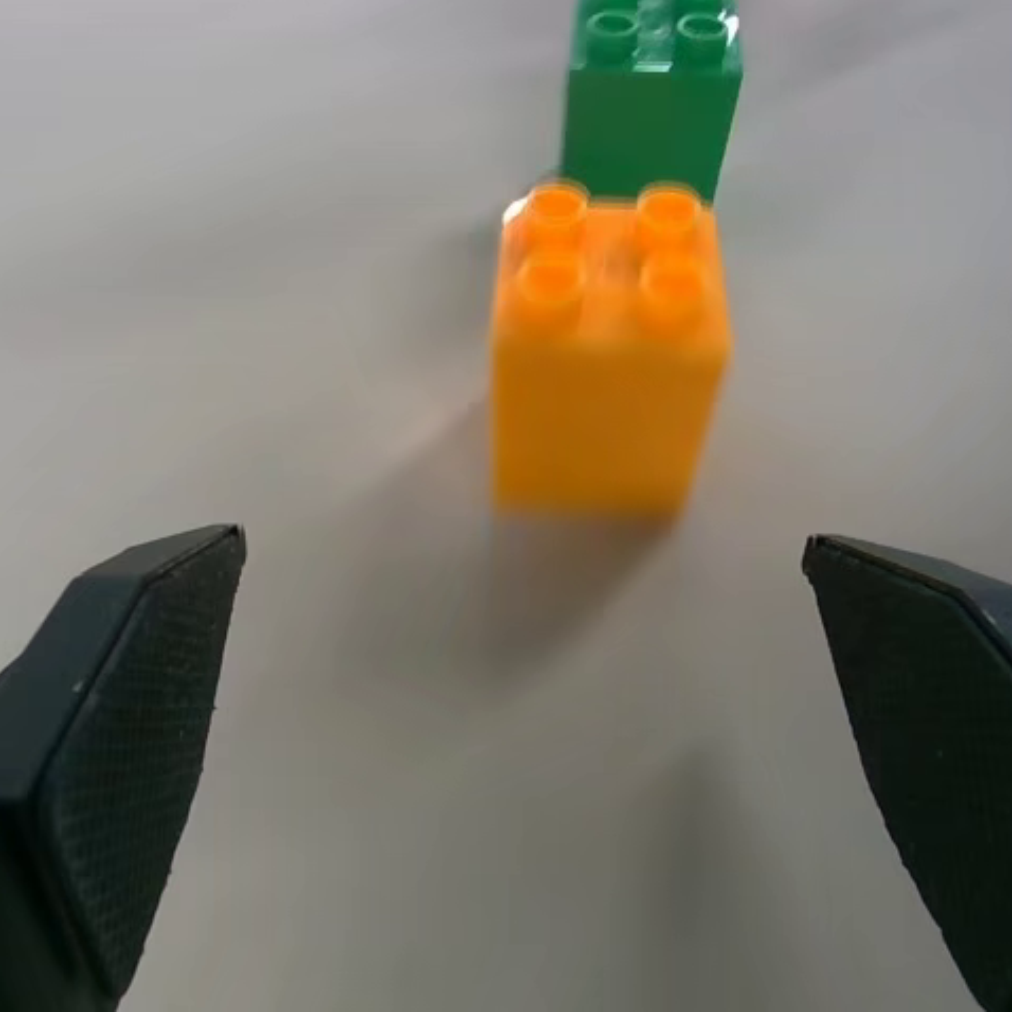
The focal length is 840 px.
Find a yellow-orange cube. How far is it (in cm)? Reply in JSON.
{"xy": [610, 329], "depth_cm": 11.3}
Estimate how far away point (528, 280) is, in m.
0.113
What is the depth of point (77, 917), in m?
0.060
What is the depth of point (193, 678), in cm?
8.2
